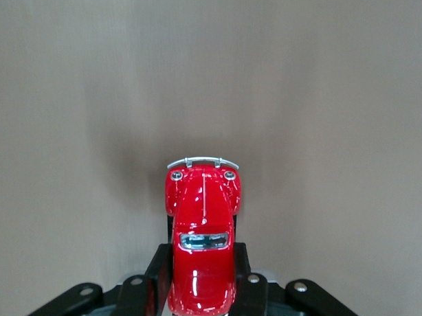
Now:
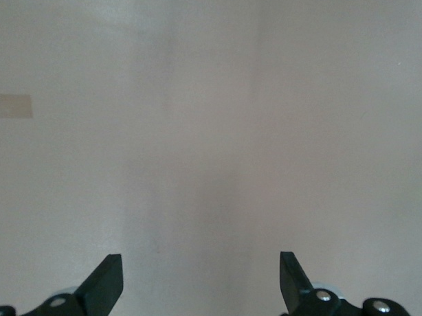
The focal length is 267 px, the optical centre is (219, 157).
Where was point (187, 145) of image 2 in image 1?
[139, 217]
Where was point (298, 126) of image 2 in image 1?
[349, 154]
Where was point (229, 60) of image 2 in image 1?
[198, 44]
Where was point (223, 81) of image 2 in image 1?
[191, 87]
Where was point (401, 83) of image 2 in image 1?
out of view
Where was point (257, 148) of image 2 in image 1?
[274, 203]
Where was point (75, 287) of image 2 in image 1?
on the gripper
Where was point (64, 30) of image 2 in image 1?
out of view
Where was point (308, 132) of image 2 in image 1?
[369, 162]
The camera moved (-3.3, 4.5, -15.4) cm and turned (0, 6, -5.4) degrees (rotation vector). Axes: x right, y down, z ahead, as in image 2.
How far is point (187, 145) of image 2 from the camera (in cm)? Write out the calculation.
Same point in image 1: (139, 217)
Lens distortion: small
Corrected for the turn = (139, 217) rotated by (0, -6, 5.4) degrees = (102, 210)
Shift in x = 102 - 187 = -85 px
Pixels from centre = 102 - 219 = -117 px
Depth = (focal length * move right - pixels from centre * move ahead) / shift = (267 * (-3.3) - (-117) * (-15.4)) / (-85) = (-881.1 - 1801.8) / (-85) = -2682.9 / (-85) = 31.6 cm
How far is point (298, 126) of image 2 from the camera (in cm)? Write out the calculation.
Same point in image 1: (349, 154)
Lens distortion: small
Corrected for the turn = (349, 154) rotated by (0, -6, 5.4) degrees = (316, 165)
Shift in y = 165 - 126 = 39 px
Pixels from centre = 165 - 157 = 8 px
Depth = (focal length * move down - pixels from centre * move ahead) / shift = (267 * 4.5 - 8 * (-15.4)) / 39 = (1201.5 - (-123.2)) / 39 = 1324.7 / 39 = 34.0 cm
